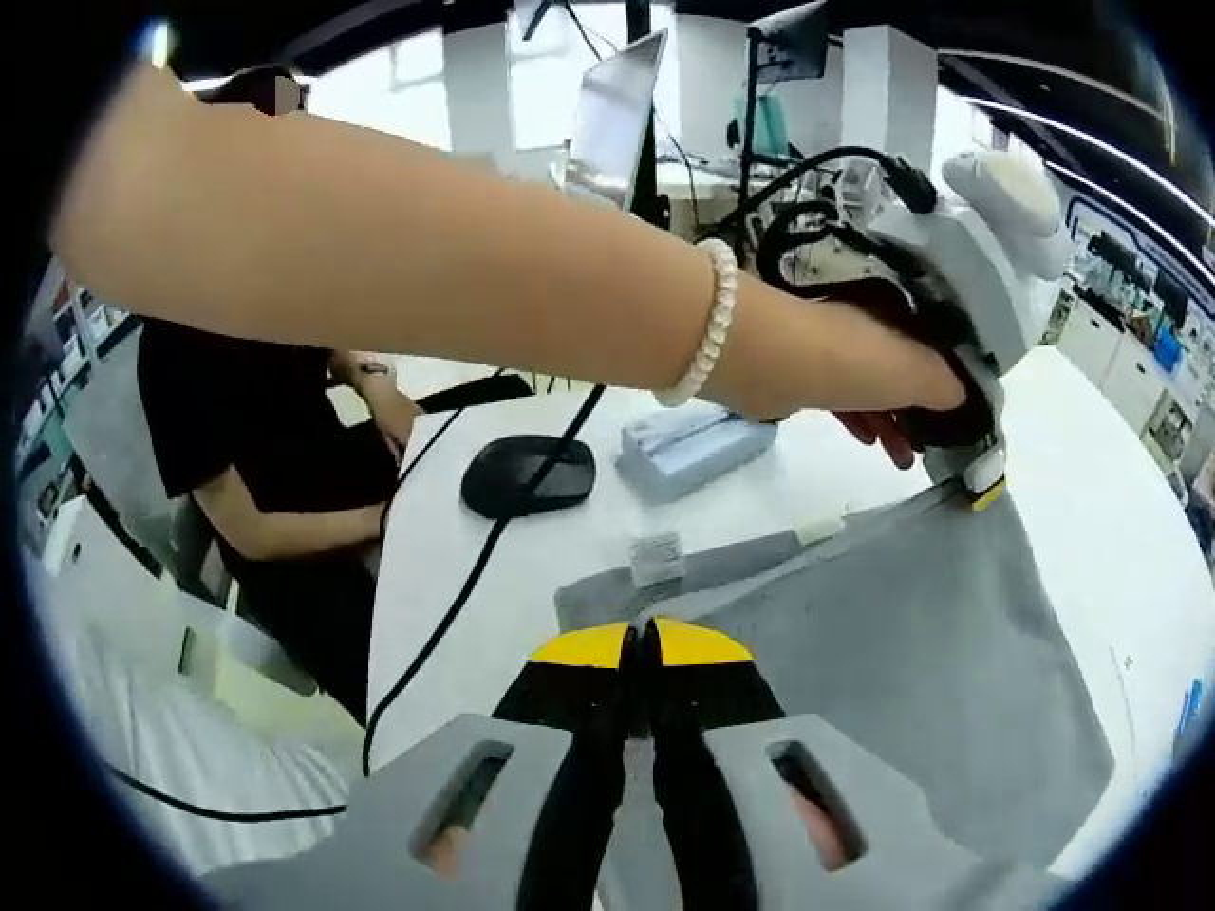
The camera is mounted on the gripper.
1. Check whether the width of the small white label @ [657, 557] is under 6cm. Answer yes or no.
Yes
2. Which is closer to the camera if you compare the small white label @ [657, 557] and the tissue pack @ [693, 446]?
The small white label
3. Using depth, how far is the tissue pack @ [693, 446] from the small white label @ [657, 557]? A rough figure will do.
4in
